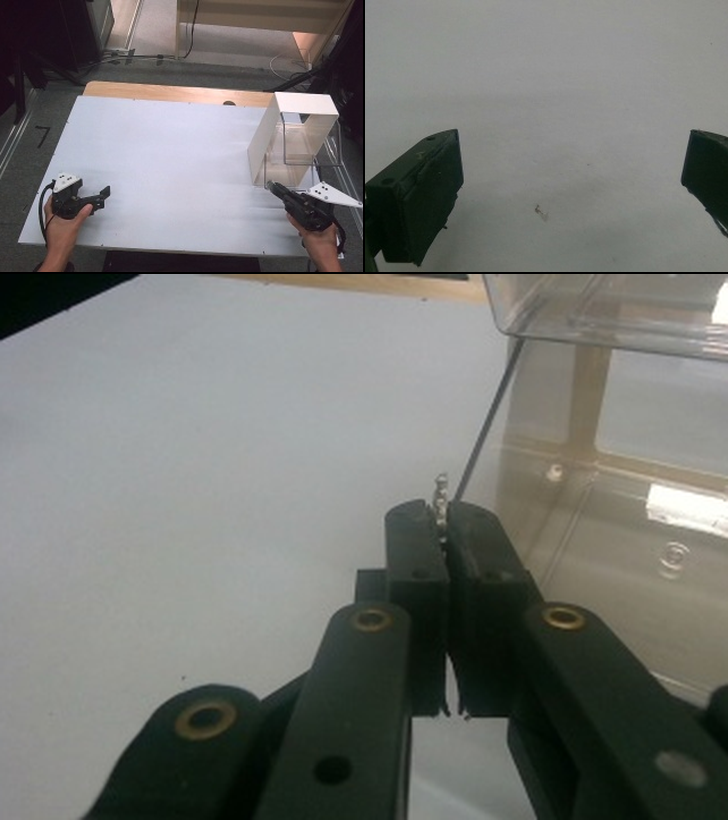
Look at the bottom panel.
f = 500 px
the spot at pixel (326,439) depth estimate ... 329 mm
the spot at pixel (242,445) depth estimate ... 338 mm
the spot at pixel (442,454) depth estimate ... 296 mm
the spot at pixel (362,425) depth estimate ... 332 mm
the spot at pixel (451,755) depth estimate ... 176 mm
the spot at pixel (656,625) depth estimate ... 195 mm
